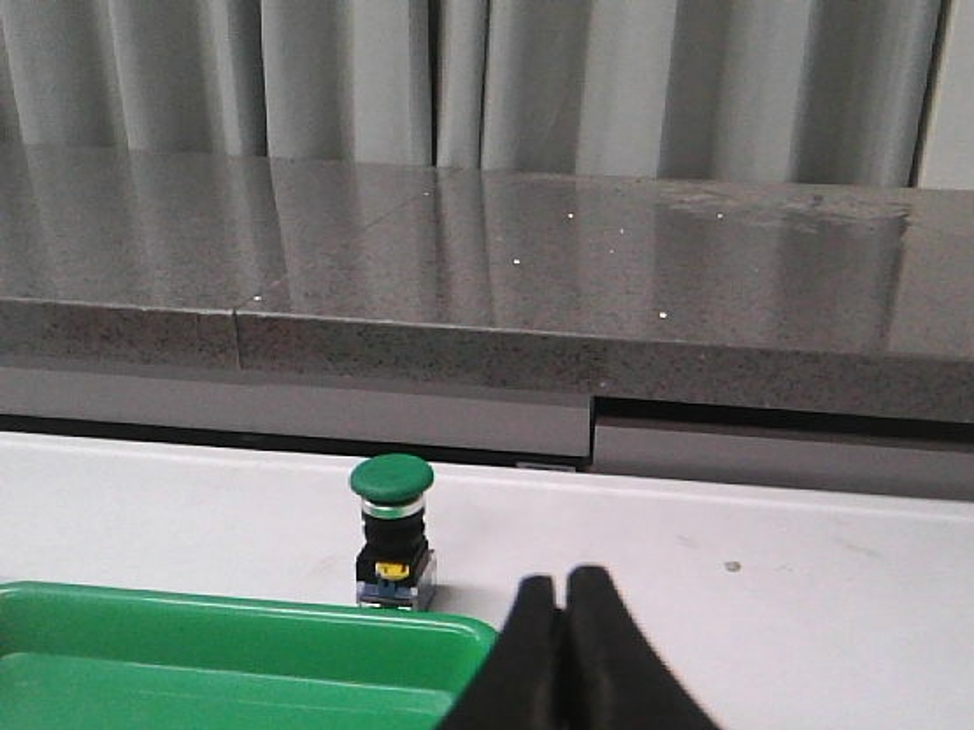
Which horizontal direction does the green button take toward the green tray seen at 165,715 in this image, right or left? Left
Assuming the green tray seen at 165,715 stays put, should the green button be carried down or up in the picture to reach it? Down
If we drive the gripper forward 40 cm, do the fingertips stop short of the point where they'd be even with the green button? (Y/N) N
